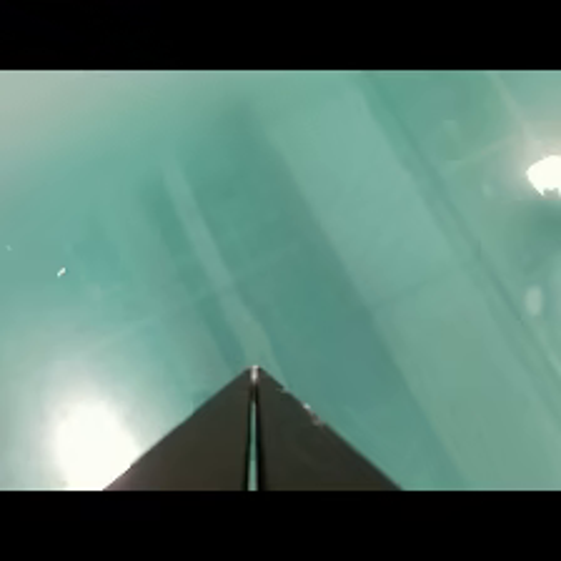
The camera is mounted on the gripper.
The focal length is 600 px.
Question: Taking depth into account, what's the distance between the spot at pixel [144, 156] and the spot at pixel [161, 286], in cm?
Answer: 11.0 cm

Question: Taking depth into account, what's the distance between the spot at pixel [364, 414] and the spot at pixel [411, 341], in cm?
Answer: 6.8 cm

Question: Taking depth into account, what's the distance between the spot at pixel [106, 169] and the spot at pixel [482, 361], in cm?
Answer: 33.2 cm

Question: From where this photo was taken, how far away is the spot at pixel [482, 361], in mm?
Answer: 465 mm

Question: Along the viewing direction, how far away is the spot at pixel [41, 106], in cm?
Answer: 49.1 cm

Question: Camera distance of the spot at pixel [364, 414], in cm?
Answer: 45.0 cm

